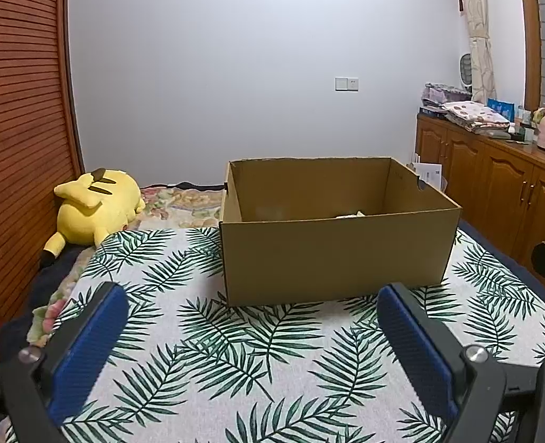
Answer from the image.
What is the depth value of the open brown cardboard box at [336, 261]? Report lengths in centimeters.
38.2 centimetres
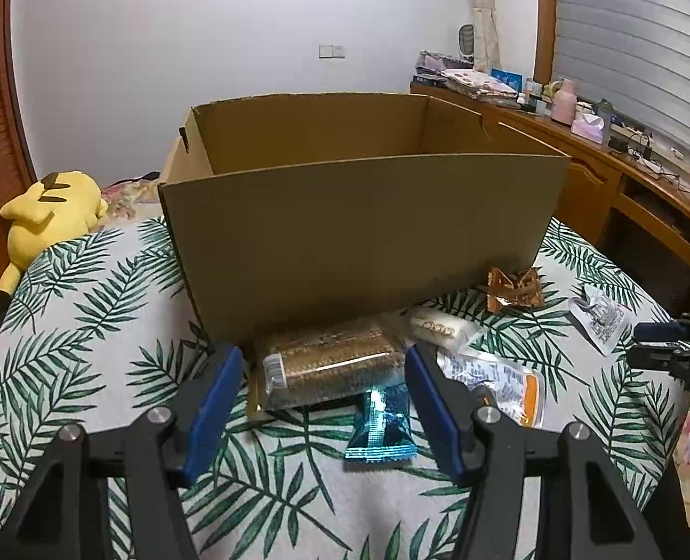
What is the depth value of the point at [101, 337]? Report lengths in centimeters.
20.1 centimetres
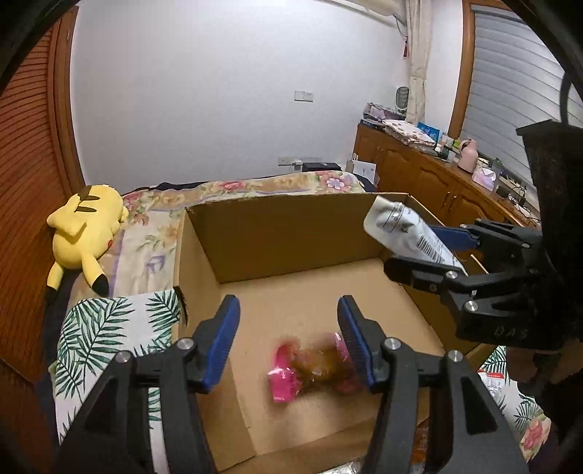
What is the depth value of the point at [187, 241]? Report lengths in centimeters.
18.8 centimetres
